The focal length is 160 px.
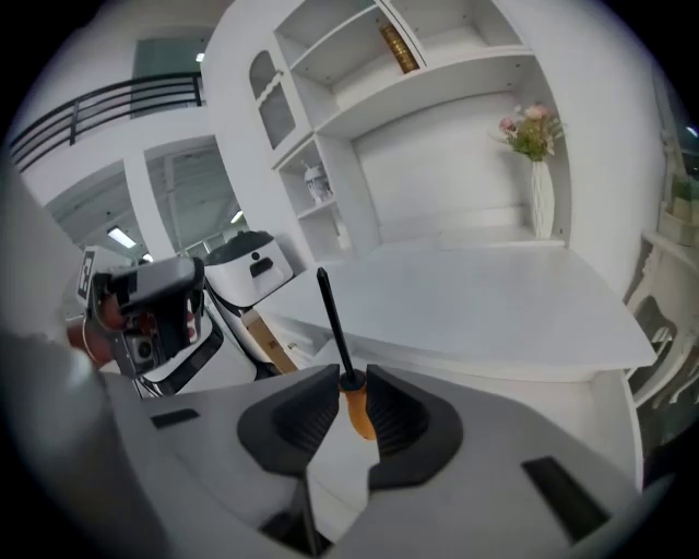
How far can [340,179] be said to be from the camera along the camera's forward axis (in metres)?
0.572

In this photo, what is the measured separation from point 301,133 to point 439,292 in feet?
2.278

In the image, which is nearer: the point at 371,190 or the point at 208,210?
the point at 371,190

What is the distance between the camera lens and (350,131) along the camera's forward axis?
533 millimetres

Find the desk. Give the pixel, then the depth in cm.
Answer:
(492, 295), 26.3 cm

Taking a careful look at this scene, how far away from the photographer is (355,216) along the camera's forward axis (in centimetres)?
65.1

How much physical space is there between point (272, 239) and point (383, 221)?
784 mm

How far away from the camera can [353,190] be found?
2.083ft

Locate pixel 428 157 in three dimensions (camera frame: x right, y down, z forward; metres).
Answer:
(0.304, -0.495, 0.526)

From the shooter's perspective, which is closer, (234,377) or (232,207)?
(234,377)

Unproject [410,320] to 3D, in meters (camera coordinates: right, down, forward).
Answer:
(0.109, 0.071, 0.295)

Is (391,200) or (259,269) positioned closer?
(391,200)

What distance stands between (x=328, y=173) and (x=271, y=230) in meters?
1.009

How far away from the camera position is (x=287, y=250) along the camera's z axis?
1.330 meters

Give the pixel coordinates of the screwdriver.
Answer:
(356,412)

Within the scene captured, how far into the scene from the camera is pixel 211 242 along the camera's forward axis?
4.302 meters

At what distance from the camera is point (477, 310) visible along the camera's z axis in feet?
0.818

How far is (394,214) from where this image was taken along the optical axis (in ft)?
2.398

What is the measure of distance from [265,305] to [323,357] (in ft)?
1.231
